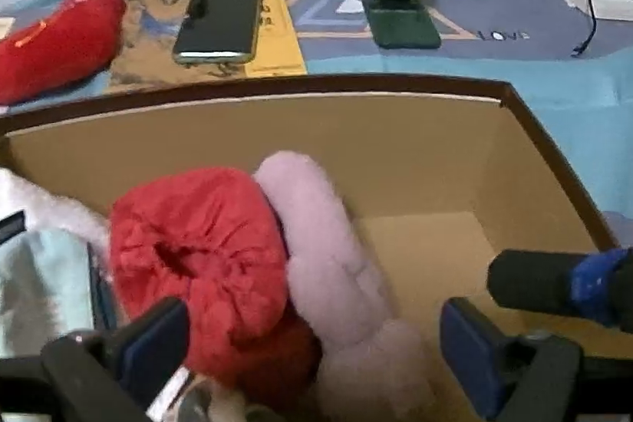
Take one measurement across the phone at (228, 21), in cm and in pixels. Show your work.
Real size ~ 7.6 cm
Edges: (182, 21), (259, 21)
Size in pixels = 259 - 182 = 77 px
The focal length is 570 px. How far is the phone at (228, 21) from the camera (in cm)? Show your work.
Depth = focal length * real size / size in pixels = 570 * 7.6 / 77 = 56.3 cm
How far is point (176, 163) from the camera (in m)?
0.330
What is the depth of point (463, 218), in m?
0.389
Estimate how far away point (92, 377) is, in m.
0.080
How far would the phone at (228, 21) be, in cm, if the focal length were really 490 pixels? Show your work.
Depth = focal length * real size / size in pixels = 490 * 7.6 / 77 = 48.4 cm
